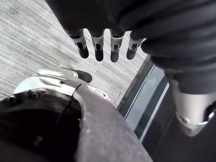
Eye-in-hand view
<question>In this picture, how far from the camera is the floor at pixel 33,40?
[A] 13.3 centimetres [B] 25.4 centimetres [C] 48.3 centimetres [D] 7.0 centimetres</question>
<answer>C</answer>
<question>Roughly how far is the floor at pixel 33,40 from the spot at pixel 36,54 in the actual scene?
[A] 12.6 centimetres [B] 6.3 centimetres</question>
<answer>B</answer>
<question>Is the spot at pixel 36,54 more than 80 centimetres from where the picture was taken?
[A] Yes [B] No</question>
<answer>B</answer>
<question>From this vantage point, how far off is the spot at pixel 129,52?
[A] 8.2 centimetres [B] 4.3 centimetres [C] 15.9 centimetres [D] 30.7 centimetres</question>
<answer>C</answer>
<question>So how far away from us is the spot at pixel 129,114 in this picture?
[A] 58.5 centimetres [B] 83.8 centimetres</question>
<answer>A</answer>
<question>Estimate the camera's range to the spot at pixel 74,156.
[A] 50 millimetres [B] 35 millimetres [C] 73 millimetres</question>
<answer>C</answer>
